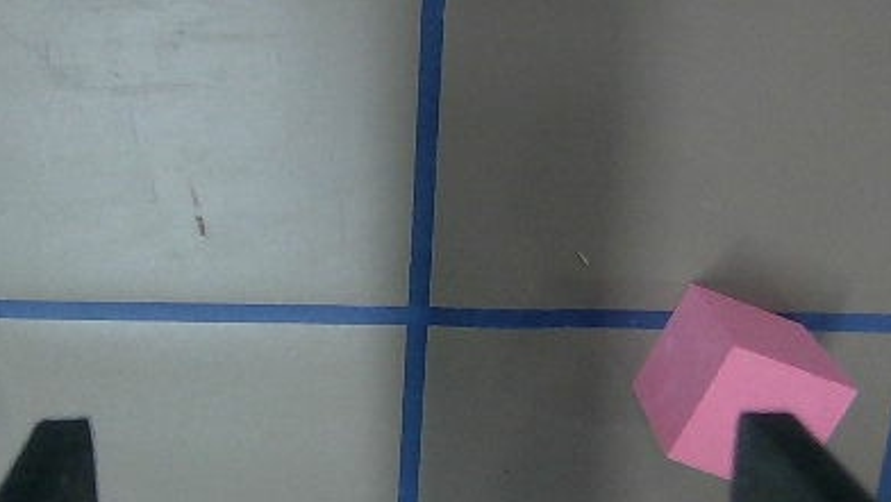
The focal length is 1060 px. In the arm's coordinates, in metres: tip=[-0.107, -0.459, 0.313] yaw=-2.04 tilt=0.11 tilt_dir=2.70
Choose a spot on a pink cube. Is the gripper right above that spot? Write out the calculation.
Pink cube: at (730, 360)
Going straight down, the gripper lands at: (375, 38)
Offset right in the image: about 0.145 m
Offset up in the image: about -0.127 m
Image right, in the arm's axes = (cos(yaw), sin(yaw)) = (cos(-2.04), sin(-2.04)) = (-0.452, -0.892)
Image up, in the arm's axes = (-sin(yaw), cos(yaw)) = (0.892, -0.452)
Move = offset right * image right + offset up * image up = 0.145 * (-0.452, -0.892) + (-0.127) * (0.892, -0.452) = (-0.179, -0.072) m
Target = tip + move = (-0.107, -0.459) + (-0.179, -0.072) = (-0.286, -0.531) m
Length of the move = sqrt((-0.179)^2 + (-0.072)^2) = 0.193 m
Lined up (within 0.02 m)? 0.193 >= 0.02, so no
